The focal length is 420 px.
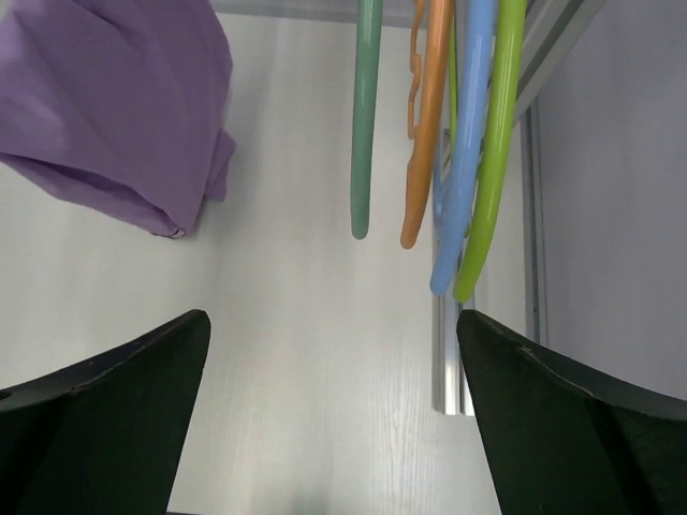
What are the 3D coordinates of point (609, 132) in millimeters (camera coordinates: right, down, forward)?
(295, -143, 461)

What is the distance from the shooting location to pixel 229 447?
0.501 metres

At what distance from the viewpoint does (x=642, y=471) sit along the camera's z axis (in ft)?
0.198

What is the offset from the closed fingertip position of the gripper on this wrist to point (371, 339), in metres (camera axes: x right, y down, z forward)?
(0.040, 0.080, 0.387)

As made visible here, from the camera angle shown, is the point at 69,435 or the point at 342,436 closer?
the point at 69,435

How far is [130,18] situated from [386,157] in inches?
14.10

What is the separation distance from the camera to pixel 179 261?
1.822 ft

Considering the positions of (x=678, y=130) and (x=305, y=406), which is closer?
(x=678, y=130)

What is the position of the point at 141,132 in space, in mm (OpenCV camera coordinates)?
(-163, -104, 336)

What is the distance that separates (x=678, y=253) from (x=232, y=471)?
20.12 inches

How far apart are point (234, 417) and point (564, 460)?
487 millimetres

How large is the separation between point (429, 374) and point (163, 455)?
453 mm

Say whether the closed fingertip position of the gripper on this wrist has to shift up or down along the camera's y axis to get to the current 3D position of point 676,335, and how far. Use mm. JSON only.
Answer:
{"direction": "down", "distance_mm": 43}

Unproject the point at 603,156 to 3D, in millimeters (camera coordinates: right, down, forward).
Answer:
(293, -118, 468)

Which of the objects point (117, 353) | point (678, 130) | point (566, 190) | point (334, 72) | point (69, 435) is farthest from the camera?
point (334, 72)

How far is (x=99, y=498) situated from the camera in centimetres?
8.2

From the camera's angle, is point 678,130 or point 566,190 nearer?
point 678,130

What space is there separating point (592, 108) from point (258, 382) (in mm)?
521

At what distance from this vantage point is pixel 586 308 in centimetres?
48.6

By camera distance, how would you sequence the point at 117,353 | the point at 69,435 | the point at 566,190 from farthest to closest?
the point at 566,190, the point at 117,353, the point at 69,435

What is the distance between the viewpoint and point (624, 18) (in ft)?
1.467

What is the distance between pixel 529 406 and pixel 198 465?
0.501 metres

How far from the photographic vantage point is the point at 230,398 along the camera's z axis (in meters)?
0.515

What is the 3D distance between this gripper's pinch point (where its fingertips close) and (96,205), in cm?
26.9

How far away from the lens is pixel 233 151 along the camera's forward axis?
0.593m

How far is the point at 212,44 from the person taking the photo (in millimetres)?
456

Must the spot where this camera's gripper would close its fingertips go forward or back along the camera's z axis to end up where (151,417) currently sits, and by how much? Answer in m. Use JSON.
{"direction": "back", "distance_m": 0.045}
